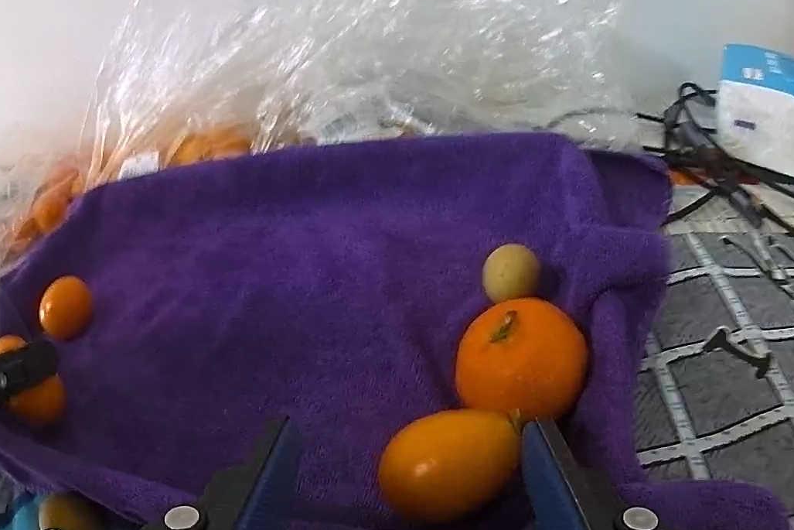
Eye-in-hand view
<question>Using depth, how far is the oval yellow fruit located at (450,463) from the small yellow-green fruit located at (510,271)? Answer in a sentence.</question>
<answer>It's about 8.6 centimeters.</answer>
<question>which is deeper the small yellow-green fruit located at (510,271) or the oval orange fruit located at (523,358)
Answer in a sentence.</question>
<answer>The small yellow-green fruit lies farther out.</answer>
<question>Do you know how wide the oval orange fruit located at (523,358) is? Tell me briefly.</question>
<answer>Probably around 3.9 centimeters.</answer>
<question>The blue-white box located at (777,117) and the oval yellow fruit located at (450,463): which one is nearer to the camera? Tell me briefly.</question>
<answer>the oval yellow fruit</answer>
